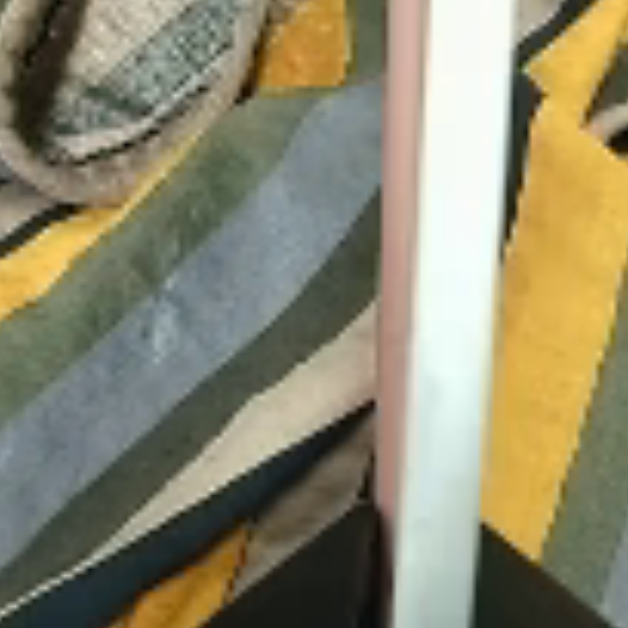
**Question:** what's the real distance the spot at pixel (575, 237) to the spot at pixel (514, 378)
(Unit: inches)
**Answer:** 1.1

**Question:** Measure how far the spot at pixel (581, 27) and the spot at pixel (600, 169) are from each other. (Unit: inches)
**Answer:** 2.4

**Question:** How far away does the spot at pixel (600, 169) sit from the point where this was shot? (Unit: inches)
**Answer:** 10.4

**Question:** How far from the camera would you say the spot at pixel (551, 206) is? (Unit: inches)
**Answer:** 10.3

**Question:** Tell me how far into the scene the spot at pixel (612, 440) sits, measured from the camera. (Unit: inches)
**Answer:** 10.0

